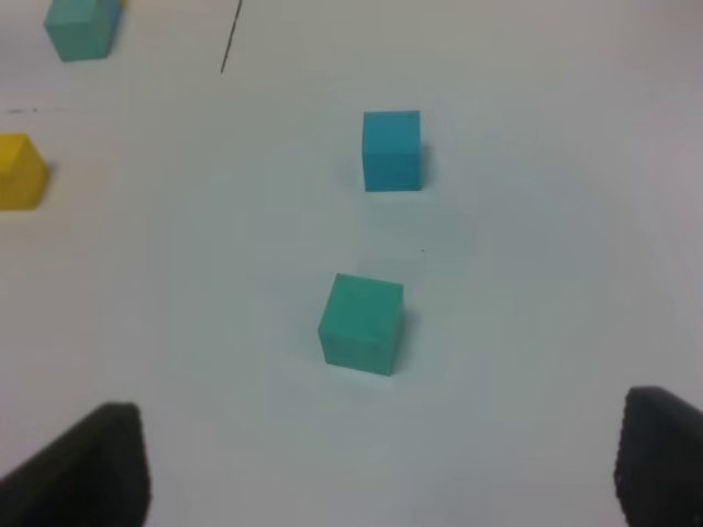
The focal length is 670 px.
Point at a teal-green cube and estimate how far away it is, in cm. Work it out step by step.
Location: (359, 328)
Endpoints: (352, 368), (369, 279)
Apparent size = √((369 - 352)² + (368 - 279)²) = 91 px
True size ≈ 5.3 cm
Distance from the camera = focal length × true size / apparent size = 670 × 5.3 / 91 = 39.0 cm
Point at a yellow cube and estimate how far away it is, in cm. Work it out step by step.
Location: (23, 169)
Endpoints: (24, 134), (24, 209)
Apparent size = 209 - 134 = 75 px
True size ≈ 5.4 cm
Distance from the camera = focal length × true size / apparent size = 670 × 5.4 / 75 = 48.2 cm
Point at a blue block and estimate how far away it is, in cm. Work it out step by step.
Location: (391, 154)
Endpoints: (391, 112), (393, 190)
Apparent size = √((393 - 391)² + (190 - 112)²) = 78 px
True size ≈ 5.4 cm
Distance from the camera = focal length × true size / apparent size = 670 × 5.4 / 78 = 46.4 cm
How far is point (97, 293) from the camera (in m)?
0.44
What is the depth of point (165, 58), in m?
0.59
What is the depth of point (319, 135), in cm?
52.4
